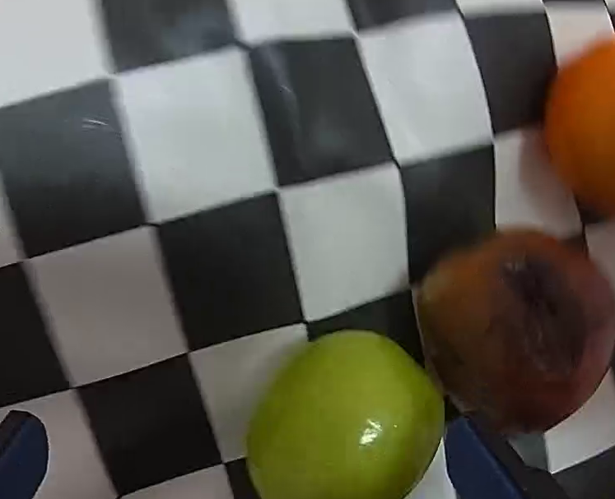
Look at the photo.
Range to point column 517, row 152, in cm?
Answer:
15.2 centimeters.
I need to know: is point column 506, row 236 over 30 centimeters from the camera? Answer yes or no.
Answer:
No.
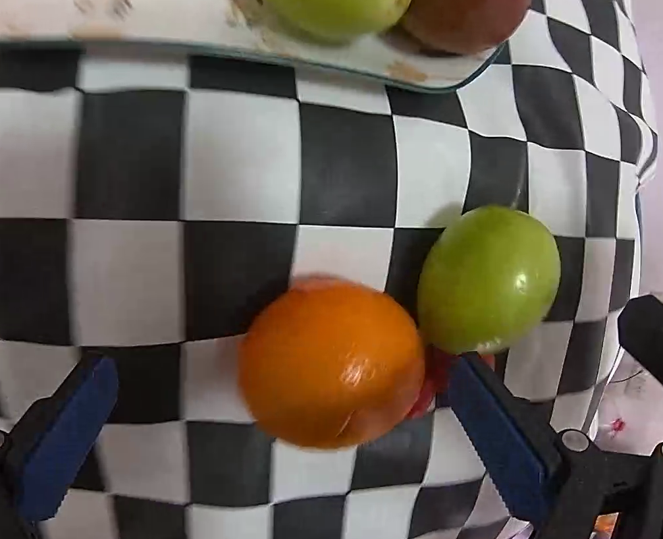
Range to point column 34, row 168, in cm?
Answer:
9.8 centimeters.
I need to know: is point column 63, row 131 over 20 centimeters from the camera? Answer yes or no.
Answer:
No.
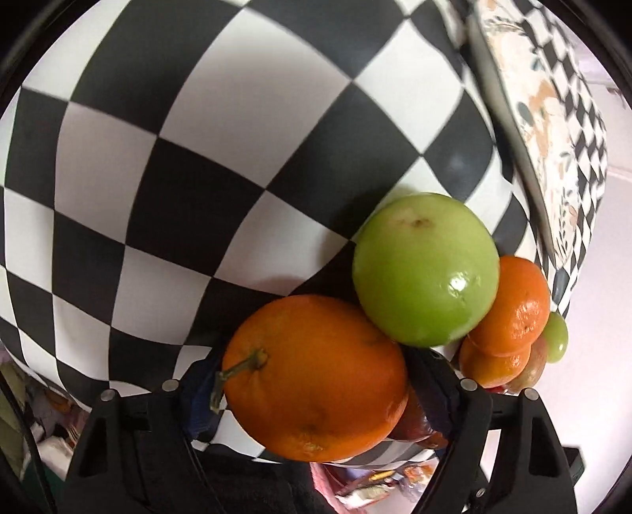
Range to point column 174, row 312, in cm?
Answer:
8.2 centimeters.
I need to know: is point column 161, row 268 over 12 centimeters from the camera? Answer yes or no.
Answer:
No.
